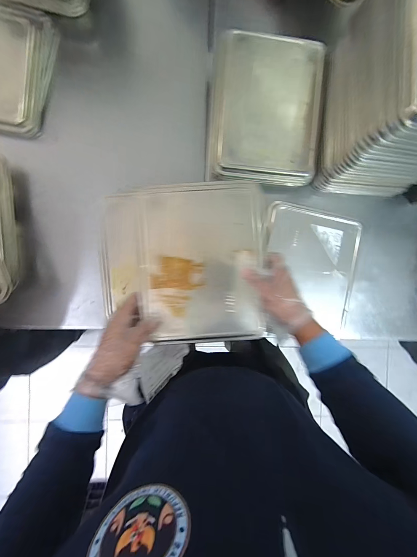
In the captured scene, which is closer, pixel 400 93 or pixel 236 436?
pixel 236 436

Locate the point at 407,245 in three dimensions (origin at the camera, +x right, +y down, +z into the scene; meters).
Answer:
(0.505, -0.083, 0.659)

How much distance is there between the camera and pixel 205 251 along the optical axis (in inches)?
17.75

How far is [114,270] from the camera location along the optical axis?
0.54 meters

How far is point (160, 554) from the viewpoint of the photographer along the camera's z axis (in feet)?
0.56

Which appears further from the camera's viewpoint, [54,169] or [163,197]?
[54,169]

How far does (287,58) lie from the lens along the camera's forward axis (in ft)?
1.72

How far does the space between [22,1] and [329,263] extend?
86.3cm

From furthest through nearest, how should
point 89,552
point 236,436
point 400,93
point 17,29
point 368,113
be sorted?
1. point 17,29
2. point 368,113
3. point 400,93
4. point 236,436
5. point 89,552

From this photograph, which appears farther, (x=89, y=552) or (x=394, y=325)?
(x=394, y=325)

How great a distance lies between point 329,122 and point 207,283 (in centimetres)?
42.7

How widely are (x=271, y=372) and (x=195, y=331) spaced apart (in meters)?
0.20

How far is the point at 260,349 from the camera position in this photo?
0.64 meters

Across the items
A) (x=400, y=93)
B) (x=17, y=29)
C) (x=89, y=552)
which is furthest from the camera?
(x=17, y=29)

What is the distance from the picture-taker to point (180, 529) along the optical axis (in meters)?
0.18

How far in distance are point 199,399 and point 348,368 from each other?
0.23m

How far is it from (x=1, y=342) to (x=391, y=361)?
1.90m

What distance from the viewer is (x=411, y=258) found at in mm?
663

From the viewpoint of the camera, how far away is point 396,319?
0.66 m

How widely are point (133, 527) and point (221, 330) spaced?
11.94 inches

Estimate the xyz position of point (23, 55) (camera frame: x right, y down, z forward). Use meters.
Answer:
(-0.372, -0.449, 0.523)

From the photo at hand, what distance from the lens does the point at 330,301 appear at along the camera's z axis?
1.883 ft

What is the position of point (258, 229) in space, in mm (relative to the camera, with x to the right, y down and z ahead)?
(87, -85, 454)
